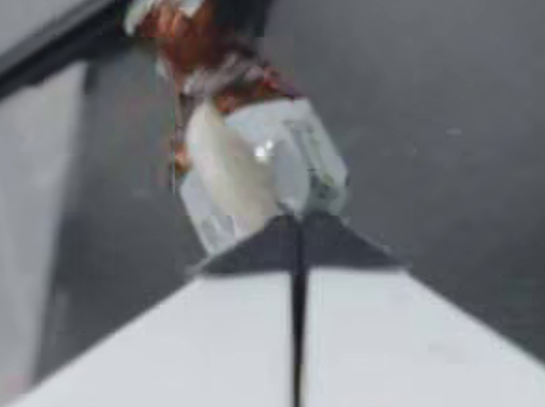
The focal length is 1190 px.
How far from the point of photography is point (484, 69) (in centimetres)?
44.1

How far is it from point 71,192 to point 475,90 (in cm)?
22.3

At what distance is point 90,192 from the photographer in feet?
1.852

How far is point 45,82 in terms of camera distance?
26.27 inches

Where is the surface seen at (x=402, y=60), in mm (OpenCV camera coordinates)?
(52, -57, 474)

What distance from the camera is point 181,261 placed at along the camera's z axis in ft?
1.601

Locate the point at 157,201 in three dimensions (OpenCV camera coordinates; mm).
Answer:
(-51, -1, 525)

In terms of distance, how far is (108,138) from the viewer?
1.907 ft

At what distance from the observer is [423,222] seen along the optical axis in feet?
1.355

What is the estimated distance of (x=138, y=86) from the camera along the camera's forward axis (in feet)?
1.959

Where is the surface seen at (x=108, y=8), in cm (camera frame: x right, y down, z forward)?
(-9.0, -10.8, 66.1)

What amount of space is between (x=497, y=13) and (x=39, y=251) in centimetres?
24.7

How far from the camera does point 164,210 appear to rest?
1.697 ft

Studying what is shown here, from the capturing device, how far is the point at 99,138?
1.924ft
